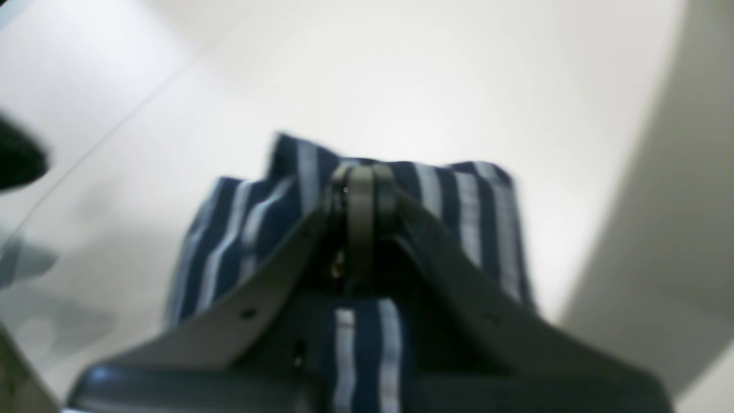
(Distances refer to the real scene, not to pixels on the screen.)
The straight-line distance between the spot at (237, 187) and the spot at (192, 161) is 56 millimeters.
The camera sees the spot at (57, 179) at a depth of 272 millimeters.
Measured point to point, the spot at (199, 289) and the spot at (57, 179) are 178 millimeters apart.
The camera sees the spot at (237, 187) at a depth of 257 millimeters.
